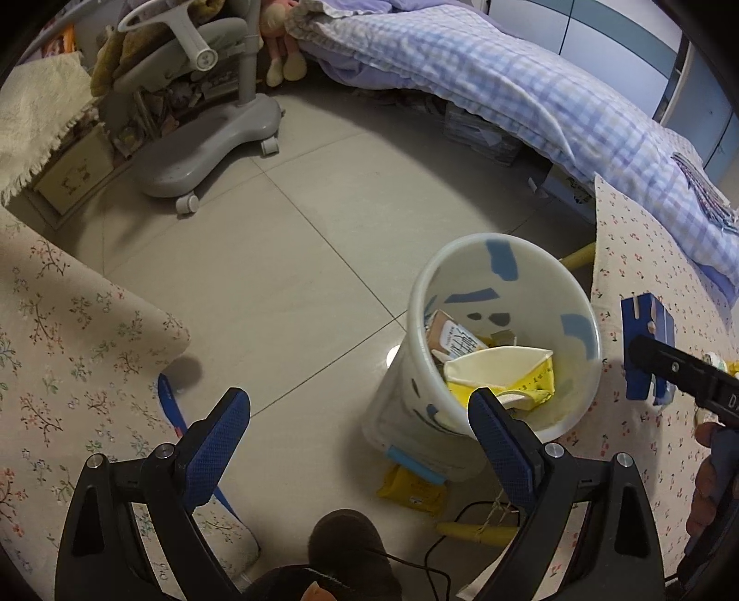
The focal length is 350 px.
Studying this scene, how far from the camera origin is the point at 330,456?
1.411 feet

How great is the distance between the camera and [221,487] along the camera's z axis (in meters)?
0.39

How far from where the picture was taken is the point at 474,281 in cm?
29.4

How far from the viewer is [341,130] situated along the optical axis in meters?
0.84

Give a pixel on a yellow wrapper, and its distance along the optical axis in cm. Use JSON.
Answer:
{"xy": [504, 375], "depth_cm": 25.7}

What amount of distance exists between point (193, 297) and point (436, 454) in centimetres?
56.1

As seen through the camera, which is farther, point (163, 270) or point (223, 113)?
point (223, 113)

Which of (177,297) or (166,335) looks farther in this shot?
(177,297)

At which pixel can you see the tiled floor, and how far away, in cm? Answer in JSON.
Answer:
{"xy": [276, 278], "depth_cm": 57.4}

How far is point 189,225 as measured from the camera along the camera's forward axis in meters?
0.64

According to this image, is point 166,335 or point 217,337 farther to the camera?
point 217,337

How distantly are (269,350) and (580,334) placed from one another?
1.586ft

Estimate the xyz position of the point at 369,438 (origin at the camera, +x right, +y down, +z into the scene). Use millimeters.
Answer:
(10, 157, 335)

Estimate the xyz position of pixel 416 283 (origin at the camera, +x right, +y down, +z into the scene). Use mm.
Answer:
(42, -22, 212)

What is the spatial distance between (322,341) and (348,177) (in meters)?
0.47

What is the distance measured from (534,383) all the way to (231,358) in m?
0.49

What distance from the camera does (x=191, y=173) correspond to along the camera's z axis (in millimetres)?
604

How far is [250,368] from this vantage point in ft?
1.61

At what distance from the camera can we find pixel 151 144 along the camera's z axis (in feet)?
2.22
